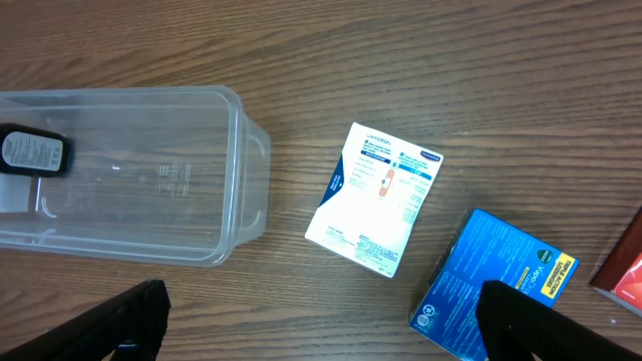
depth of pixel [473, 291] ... 0.253 m
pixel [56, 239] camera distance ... 0.270 m
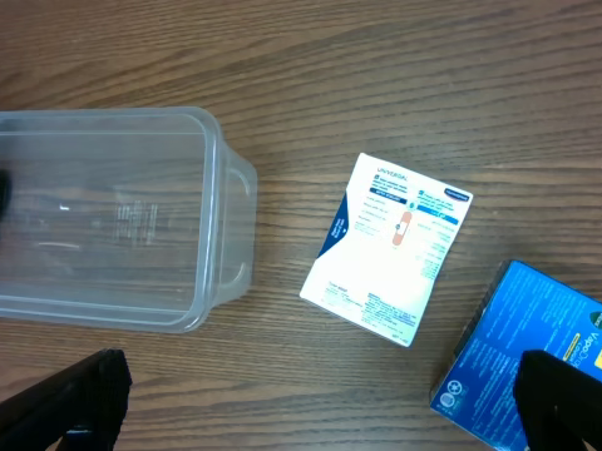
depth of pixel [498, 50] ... 0.294 m
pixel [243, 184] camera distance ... 0.308 m
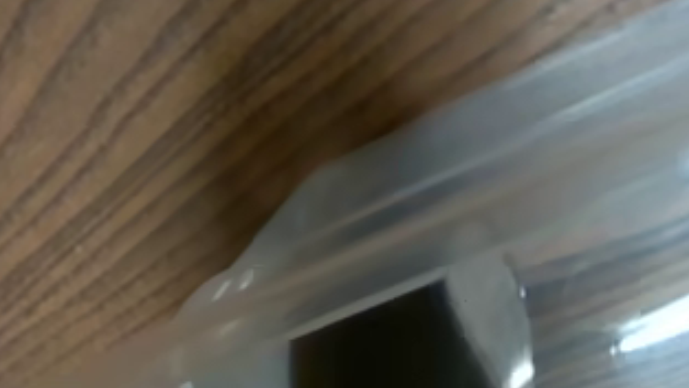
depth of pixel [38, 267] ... 0.199 m
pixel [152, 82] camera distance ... 0.175 m
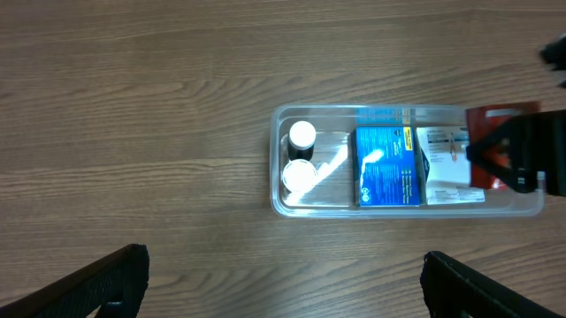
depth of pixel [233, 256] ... 0.404 m
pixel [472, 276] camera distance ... 0.074 m
